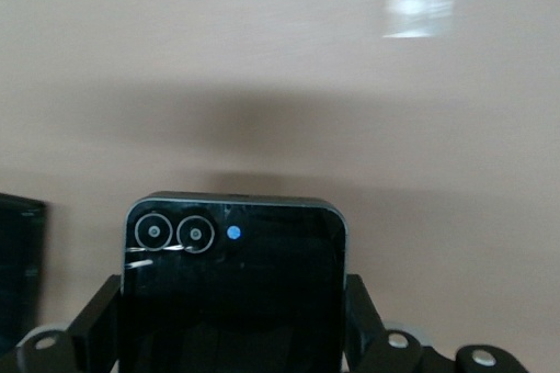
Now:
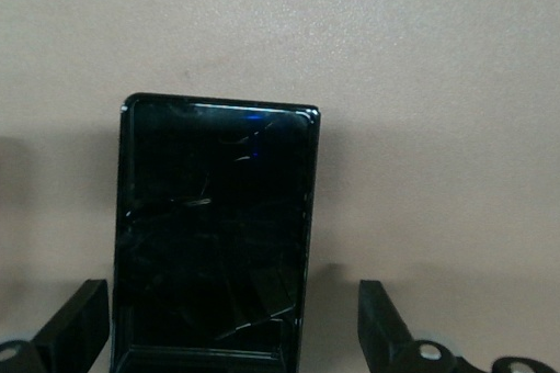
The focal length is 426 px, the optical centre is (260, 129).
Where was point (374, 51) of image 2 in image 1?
[88, 167]
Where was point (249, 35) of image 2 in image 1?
[4, 147]
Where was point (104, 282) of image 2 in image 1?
on the gripper
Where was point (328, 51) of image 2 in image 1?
[56, 163]
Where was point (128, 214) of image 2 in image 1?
moved
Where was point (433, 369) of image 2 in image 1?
on the gripper
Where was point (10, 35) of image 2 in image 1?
out of view
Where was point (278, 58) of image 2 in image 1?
[24, 165]
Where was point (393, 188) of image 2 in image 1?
[102, 259]
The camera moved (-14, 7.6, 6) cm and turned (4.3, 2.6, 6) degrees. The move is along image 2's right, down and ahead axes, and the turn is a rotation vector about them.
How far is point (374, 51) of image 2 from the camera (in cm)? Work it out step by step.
In image 1: (88, 167)
Lens distortion: small
With the camera's turn undone = (88, 167) rotated by (-4.3, -2.6, -6) degrees = (70, 220)
Disparity in x = 70 - 374 = -304 px
Pixels from centre = 70 - 260 = -190 px
Depth = (focal length * move right - pixels from centre * move ahead) / disparity = (426 * (-14) - (-190) * 6) / (-304) = (-5964 - (-1140)) / (-304) = -4824 / (-304) = 15.9 cm
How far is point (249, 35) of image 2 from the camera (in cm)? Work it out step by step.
In image 1: (4, 147)
Lens distortion: small
With the camera's turn undone = (4, 147) rotated by (-4.3, -2.6, -6) degrees = (-20, 209)
Disparity in x = -20 - 249 = -269 px
Pixels from centre = -20 - 260 = -280 px
Depth = (focal length * move right - pixels from centre * move ahead) / disparity = (426 * (-14) - (-280) * 6) / (-269) = (-5964 - (-1680)) / (-269) = -4284 / (-269) = 15.9 cm
